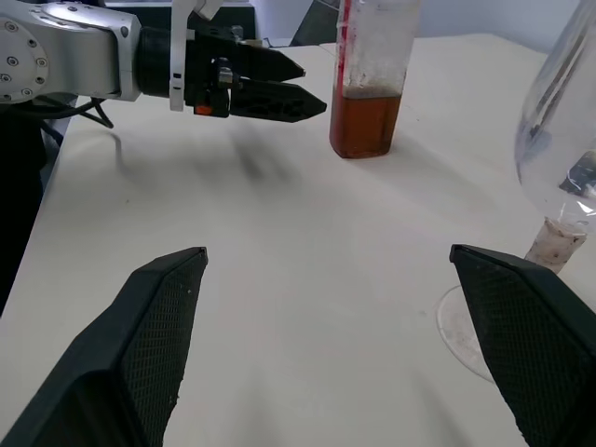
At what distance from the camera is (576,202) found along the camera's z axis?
13.1 centimetres

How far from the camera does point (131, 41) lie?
0.261 metres

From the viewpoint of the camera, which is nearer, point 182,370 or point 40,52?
point 182,370

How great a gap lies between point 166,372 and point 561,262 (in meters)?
0.170

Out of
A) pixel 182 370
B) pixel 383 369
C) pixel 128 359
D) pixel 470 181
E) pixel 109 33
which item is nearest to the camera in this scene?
pixel 128 359

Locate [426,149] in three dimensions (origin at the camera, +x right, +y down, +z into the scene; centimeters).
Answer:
(13.9, -7.8, 37.5)

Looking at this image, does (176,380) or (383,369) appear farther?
(383,369)

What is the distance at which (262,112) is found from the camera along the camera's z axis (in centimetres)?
29.3

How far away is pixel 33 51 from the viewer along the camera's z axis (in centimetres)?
24.2

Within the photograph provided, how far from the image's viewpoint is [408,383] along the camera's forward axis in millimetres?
185

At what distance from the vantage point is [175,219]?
281 mm

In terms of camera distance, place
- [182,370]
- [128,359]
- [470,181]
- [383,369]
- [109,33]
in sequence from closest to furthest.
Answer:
1. [128,359]
2. [182,370]
3. [383,369]
4. [109,33]
5. [470,181]

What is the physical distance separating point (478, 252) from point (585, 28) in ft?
0.274

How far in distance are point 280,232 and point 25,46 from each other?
0.690 ft

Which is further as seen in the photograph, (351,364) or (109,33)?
(109,33)

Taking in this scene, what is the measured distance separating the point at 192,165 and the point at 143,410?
298mm

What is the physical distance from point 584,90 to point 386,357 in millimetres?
146

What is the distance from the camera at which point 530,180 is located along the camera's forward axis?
0.140 meters

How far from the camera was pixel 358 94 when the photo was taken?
321mm

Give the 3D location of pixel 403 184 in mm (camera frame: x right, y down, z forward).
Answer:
(99, -35, 325)

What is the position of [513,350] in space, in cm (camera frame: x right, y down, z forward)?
(4.6, 2.6, 7.5)

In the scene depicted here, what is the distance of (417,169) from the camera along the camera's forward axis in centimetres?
34.7

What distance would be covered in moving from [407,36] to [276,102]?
0.414 ft
